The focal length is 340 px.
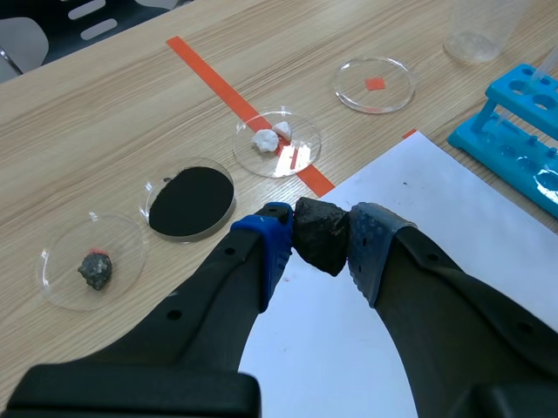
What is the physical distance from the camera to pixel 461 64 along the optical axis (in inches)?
16.02

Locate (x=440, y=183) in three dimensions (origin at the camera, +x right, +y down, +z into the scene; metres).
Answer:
(0.149, -0.030, 0.322)

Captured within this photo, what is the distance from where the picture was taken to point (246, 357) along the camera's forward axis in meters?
0.25

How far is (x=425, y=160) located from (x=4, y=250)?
40.2 centimetres

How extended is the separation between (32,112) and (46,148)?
67 mm

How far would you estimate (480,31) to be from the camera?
376 mm

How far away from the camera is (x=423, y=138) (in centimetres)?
35.0

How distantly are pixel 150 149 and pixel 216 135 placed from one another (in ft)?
0.23

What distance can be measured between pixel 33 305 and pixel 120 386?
0.30 metres

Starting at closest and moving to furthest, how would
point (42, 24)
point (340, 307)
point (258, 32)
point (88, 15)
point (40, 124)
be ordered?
point (340, 307) < point (40, 124) < point (258, 32) < point (42, 24) < point (88, 15)

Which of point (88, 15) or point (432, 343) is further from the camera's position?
point (88, 15)

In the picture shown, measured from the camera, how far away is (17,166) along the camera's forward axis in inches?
14.04

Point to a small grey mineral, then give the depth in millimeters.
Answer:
[96,268], 277 millimeters

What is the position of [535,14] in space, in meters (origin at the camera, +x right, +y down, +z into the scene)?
(0.334, -0.266, 0.449)

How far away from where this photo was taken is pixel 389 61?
1.356 feet

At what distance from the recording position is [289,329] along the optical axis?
261 mm

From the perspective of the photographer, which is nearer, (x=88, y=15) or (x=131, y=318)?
(x=131, y=318)

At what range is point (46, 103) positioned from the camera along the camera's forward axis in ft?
1.33
